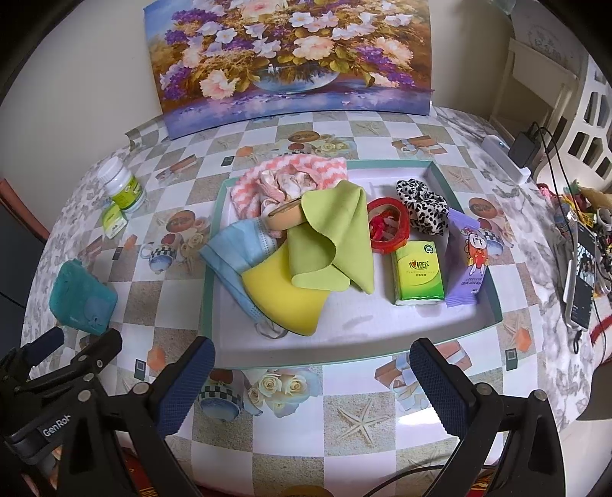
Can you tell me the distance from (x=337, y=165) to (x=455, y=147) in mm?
262

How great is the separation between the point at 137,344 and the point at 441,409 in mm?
308

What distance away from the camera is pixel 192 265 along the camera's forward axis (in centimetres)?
26.5

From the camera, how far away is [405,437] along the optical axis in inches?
6.42

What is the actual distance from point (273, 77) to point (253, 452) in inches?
22.62

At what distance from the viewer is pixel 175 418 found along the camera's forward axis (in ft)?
0.204

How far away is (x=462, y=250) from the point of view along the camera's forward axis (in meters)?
0.188

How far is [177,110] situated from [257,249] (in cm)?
43.8

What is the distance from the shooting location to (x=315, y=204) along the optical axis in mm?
167

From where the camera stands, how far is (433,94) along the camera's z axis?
39.6 centimetres

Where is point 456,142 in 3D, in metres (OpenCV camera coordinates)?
(0.277, -0.239, 0.333)

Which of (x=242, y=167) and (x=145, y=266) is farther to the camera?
(x=242, y=167)

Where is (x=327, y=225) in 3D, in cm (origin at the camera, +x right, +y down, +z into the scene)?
(1.2, -3.0, 15.8)

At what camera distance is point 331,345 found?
209 mm

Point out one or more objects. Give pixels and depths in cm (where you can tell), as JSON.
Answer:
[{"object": "tray", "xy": [493, 302], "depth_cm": 18.7}, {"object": "pleated mask", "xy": [233, 256], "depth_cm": 21.4}, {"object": "creased green cloth", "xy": [337, 237], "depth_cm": 15.1}, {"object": "fuzzy towel", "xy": [306, 166]}]

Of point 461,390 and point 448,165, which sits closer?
point 461,390

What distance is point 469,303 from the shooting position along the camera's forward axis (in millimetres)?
209

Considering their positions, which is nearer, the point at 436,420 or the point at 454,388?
the point at 454,388
